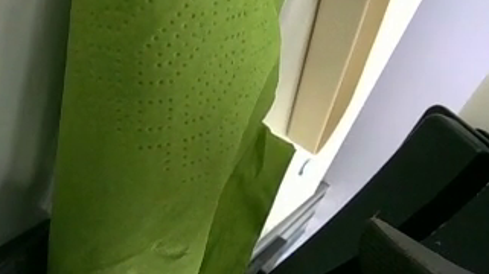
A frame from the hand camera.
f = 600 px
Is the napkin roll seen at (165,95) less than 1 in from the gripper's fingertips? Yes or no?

no

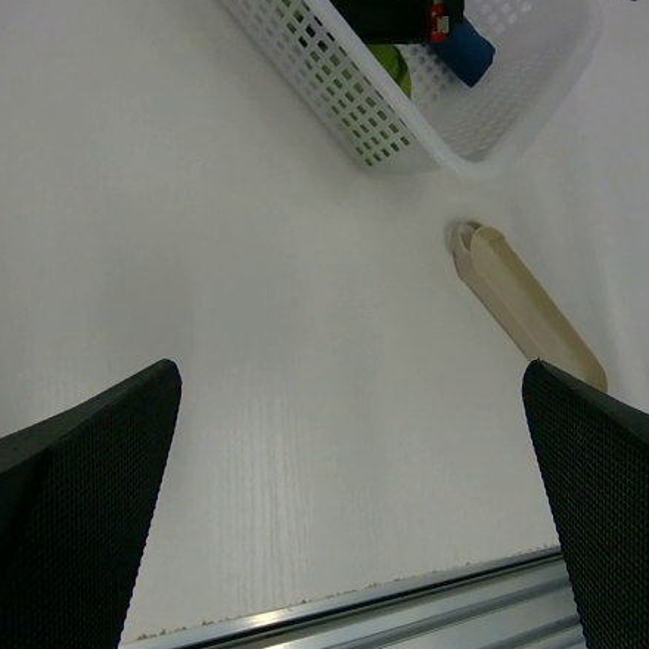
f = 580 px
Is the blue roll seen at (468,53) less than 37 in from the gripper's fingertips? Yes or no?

yes

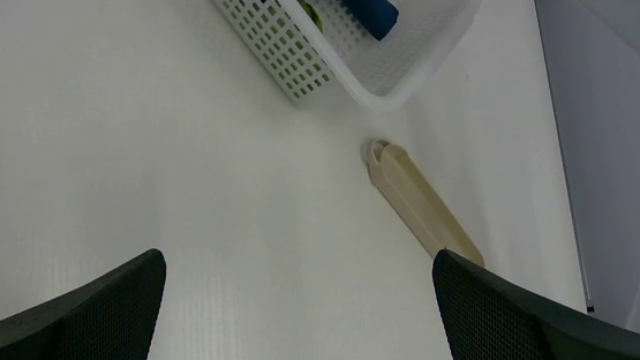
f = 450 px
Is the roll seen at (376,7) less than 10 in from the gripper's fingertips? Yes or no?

no

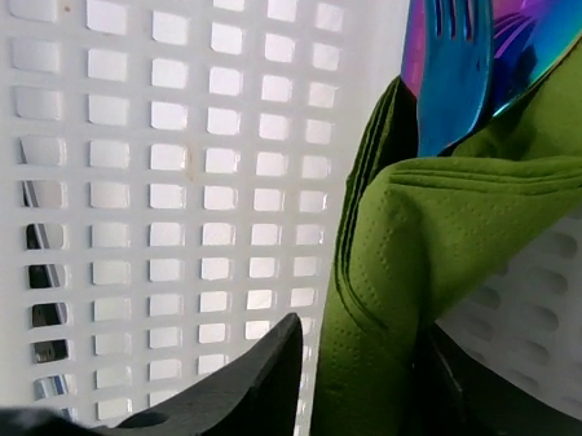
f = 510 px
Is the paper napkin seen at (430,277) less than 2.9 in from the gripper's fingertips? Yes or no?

yes

